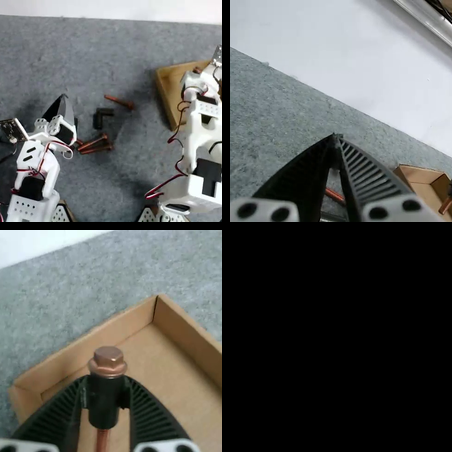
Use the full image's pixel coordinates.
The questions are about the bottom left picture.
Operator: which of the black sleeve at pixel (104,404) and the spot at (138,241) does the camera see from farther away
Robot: spot at (138,241)
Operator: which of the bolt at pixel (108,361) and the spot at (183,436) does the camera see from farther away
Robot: bolt at pixel (108,361)
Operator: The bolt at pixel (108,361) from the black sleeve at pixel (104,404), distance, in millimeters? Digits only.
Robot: 24
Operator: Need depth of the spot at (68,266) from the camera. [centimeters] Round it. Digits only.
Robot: 28
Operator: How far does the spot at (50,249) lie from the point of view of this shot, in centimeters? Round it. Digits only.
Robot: 30
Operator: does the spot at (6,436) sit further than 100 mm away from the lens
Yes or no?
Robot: Yes.
